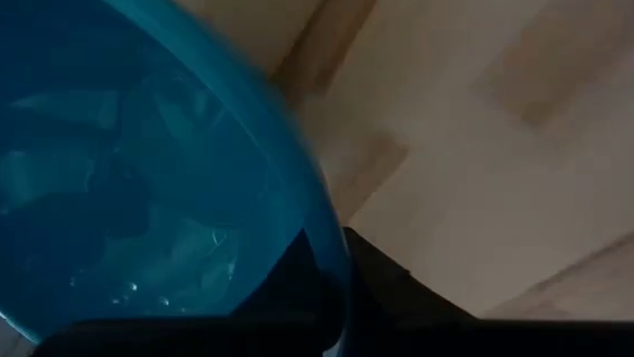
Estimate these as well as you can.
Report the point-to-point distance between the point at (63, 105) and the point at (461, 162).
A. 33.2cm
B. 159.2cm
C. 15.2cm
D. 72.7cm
C.
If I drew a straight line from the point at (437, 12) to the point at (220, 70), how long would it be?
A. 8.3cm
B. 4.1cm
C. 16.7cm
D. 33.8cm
A.
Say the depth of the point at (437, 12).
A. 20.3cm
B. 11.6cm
B.
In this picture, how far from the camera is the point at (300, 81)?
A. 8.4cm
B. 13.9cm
B.
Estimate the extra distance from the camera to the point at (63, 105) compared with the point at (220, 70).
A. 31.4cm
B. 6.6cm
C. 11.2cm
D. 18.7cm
B.
